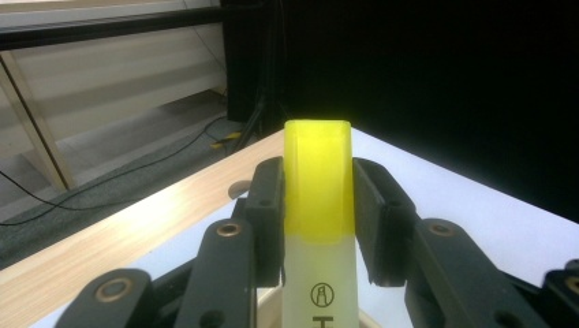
Let me know whether the point at (378, 205) is farther from the camera than 3 cm. Write 1 for yes and 0 for no. -> 1
Depth reading at the point at (256, 62)? -> 141 cm
What's the additional depth of the point at (145, 138) compared with the point at (355, 176)? -> 163 cm
